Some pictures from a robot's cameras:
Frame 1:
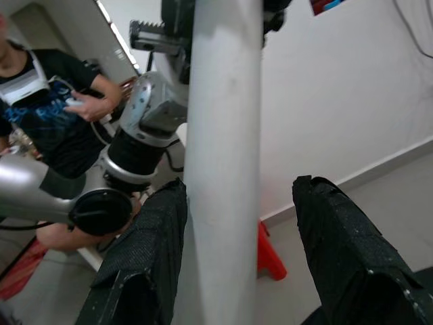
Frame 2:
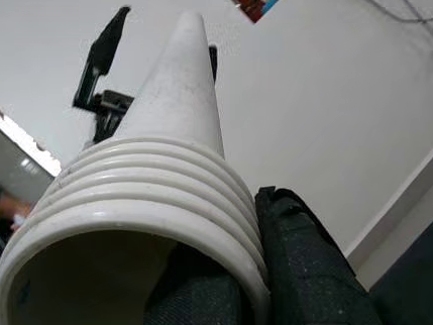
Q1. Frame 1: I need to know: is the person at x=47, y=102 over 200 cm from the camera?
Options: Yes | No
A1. No

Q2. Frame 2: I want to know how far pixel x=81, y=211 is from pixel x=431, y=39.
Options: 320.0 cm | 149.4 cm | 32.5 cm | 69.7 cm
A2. 149.4 cm

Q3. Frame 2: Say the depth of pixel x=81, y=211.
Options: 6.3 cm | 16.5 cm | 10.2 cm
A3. 6.3 cm

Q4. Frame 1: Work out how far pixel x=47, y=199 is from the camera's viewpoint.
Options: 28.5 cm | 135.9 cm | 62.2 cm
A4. 28.5 cm

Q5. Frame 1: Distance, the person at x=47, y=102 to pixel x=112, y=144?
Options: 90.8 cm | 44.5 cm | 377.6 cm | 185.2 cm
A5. 90.8 cm

